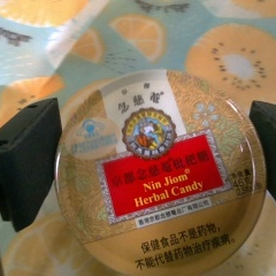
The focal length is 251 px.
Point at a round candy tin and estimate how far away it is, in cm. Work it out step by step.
Position in the image: (160, 177)
Opposite edges: (57, 172), (264, 172)
Span in the image = 264 - 57 = 207 px
True span ≈ 6.1 cm
Distance from the camera = focal length × true span / span in the image = 251 × 6.1 / 207 = 7.4 cm
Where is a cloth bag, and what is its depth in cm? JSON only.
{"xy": [261, 63], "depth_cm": 11.8}
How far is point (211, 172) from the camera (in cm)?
7.2
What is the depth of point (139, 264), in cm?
6.8
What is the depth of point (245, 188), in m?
0.07
